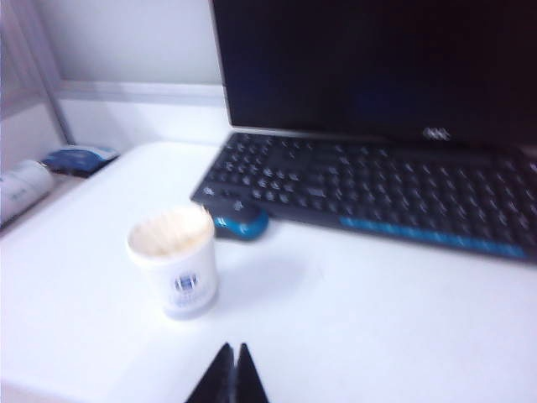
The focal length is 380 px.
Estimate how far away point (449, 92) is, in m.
0.41
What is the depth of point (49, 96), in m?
0.78
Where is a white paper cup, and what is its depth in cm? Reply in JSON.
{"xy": [170, 245], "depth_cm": 33.4}
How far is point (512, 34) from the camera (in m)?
0.36
